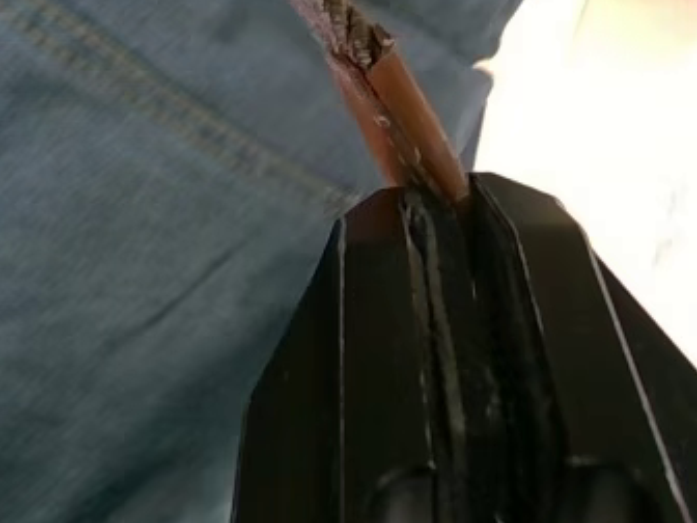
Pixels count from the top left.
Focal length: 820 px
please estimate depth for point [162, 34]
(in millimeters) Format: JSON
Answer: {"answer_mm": 206}
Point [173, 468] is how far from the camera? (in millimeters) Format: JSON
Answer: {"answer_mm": 270}
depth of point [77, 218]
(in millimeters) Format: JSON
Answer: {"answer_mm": 218}
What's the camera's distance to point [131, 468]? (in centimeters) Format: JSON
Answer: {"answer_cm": 25.9}
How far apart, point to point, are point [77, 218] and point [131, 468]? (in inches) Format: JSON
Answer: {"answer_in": 3.3}
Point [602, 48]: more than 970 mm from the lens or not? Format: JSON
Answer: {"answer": false}
